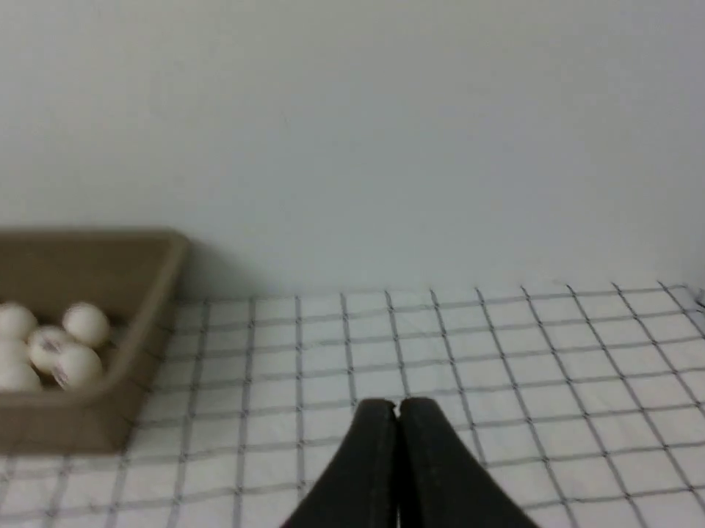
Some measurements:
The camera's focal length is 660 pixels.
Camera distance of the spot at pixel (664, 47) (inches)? 21.6
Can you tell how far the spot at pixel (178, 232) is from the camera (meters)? 0.661
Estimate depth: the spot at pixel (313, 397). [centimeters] 58.8
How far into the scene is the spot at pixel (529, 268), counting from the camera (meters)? 0.666
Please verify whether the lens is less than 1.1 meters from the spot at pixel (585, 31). Yes
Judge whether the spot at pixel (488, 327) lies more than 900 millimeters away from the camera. No
